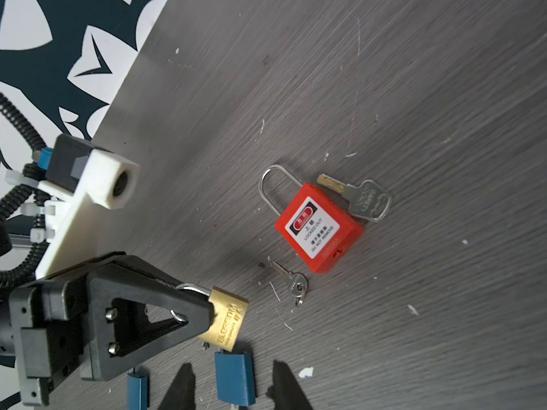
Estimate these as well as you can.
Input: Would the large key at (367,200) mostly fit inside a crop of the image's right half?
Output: yes
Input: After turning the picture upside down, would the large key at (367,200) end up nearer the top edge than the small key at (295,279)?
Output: no
